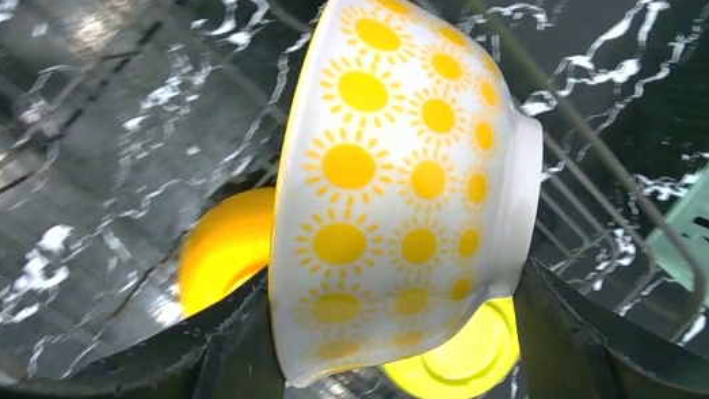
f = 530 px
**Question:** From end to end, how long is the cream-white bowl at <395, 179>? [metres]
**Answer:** 0.087 m

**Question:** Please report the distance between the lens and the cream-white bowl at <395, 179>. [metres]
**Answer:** 0.108 m

